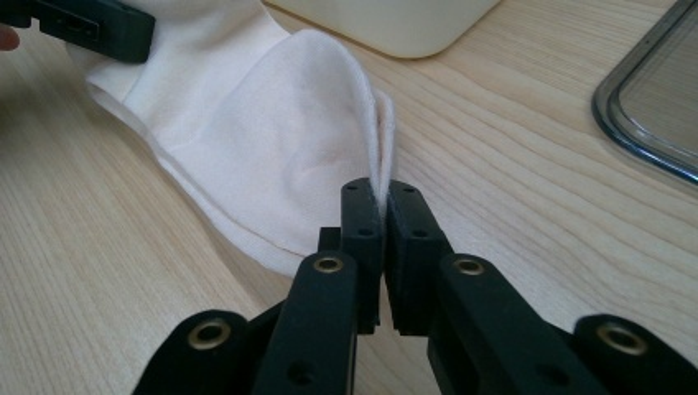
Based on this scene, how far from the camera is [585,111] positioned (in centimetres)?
15.3

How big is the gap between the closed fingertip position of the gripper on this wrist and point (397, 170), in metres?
0.041

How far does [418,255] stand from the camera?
7.4 centimetres

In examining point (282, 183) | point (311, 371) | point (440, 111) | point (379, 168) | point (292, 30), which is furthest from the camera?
point (292, 30)

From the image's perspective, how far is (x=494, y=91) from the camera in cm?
16.6

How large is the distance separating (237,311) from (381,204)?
6.5 cm

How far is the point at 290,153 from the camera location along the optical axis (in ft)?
0.423

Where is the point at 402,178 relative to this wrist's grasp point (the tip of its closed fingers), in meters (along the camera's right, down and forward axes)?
(0.013, -0.014, 0.032)

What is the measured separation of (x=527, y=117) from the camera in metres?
0.155

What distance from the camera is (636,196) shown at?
12.9 cm

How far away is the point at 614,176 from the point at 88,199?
21.9cm

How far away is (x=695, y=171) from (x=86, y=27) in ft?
0.798

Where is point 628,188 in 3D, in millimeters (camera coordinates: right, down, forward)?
(103, -3, 131)

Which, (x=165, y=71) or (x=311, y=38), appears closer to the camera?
(x=311, y=38)

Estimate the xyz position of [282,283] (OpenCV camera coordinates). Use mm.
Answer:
(-21, 27, 112)

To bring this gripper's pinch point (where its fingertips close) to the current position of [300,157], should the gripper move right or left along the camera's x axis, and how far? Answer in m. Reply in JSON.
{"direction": "left", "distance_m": 0.026}

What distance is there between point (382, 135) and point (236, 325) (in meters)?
0.077

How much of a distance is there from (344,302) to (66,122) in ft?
0.677

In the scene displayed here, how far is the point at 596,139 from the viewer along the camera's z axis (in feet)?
0.474

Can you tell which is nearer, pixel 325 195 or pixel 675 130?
pixel 325 195

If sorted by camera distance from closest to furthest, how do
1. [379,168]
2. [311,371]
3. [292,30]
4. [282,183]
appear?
[311,371], [379,168], [282,183], [292,30]

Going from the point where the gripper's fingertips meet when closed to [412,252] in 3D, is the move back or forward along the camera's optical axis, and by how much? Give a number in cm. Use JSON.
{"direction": "back", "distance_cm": 3.8}

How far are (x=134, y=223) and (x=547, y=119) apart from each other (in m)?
0.181

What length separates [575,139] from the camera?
146 mm

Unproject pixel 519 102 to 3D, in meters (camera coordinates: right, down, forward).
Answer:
(0.077, -0.042, 0.160)

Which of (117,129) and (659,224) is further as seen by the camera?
(117,129)

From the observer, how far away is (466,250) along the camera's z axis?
12.5 centimetres
